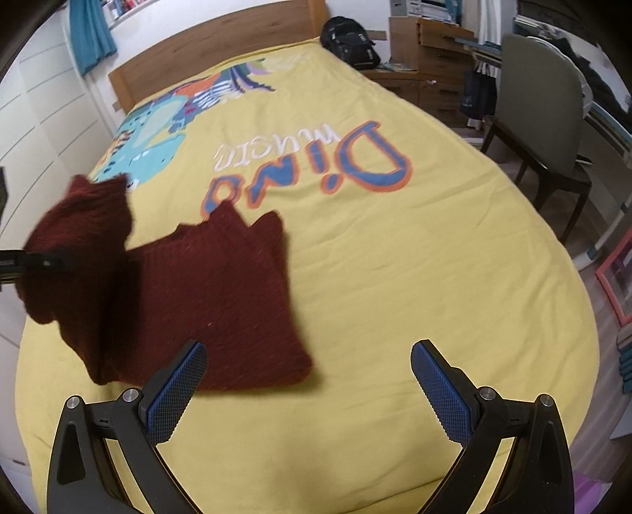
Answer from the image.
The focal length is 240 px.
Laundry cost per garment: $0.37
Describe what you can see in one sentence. A dark red knit garment lies partly folded on a bed with a yellow cartoon-printed cover, with my gripper's two jaws in the foreground and a chair, a desk and wooden drawers in the background.
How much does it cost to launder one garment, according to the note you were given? It costs $0.37 per garment.
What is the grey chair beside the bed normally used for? It is normally used for sitting on.
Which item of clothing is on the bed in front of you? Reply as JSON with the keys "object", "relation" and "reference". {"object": "dark red knit garment", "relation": "on", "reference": "bed"}
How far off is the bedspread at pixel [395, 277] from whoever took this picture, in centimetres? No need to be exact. 26 cm
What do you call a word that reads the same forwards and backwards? It is called a palindrome.
